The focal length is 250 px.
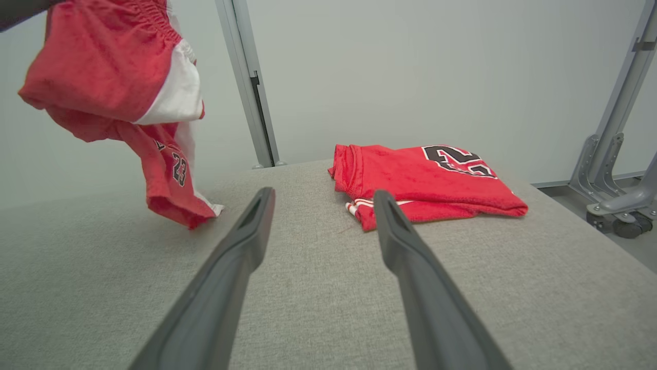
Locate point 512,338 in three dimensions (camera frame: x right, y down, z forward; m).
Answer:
(0.132, 0.111, 0.170)

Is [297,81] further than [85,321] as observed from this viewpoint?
Yes

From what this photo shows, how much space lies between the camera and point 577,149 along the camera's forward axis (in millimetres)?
772

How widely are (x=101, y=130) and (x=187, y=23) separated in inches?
19.53

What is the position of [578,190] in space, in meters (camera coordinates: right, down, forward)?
(0.789, 0.028, 0.748)

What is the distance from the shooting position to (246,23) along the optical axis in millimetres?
575

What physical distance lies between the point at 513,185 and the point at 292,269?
0.316m

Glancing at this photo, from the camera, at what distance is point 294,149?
0.738 metres

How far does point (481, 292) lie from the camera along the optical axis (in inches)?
8.00

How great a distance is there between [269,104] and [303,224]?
0.473 metres

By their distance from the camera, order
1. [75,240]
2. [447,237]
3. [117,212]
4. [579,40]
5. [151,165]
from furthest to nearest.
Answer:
[579,40], [117,212], [75,240], [447,237], [151,165]

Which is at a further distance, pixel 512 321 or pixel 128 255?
pixel 128 255

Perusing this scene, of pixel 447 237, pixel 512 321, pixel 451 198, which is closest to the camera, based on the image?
pixel 512 321

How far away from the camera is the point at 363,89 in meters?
0.661

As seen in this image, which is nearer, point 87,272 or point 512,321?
point 512,321

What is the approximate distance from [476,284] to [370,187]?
145 mm

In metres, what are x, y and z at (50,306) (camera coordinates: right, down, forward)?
(-0.269, 0.121, 0.226)

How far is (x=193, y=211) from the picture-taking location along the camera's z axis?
0.900ft

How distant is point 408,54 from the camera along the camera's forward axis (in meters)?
0.623

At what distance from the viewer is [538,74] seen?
653 mm

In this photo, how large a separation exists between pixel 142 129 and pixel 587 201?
3.527ft

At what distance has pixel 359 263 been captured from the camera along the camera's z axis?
239mm

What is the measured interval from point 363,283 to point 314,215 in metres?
0.109
